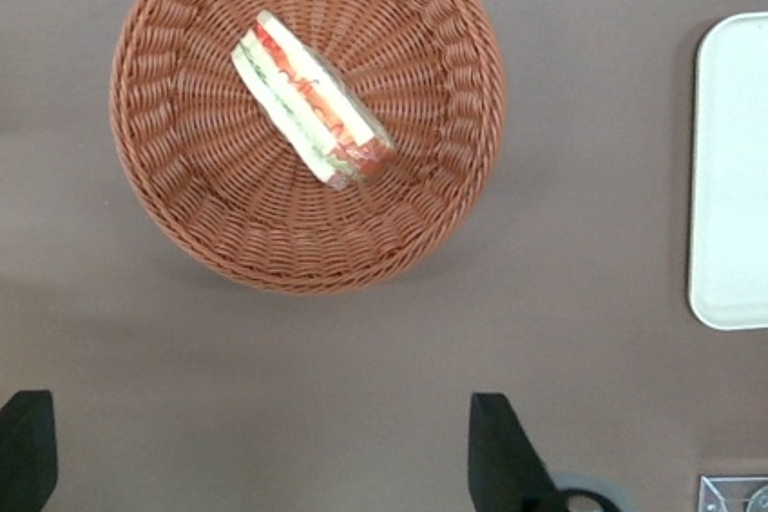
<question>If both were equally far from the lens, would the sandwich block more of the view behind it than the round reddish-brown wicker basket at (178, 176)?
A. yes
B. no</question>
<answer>B</answer>
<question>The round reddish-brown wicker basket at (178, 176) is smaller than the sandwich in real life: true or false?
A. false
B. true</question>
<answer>A</answer>
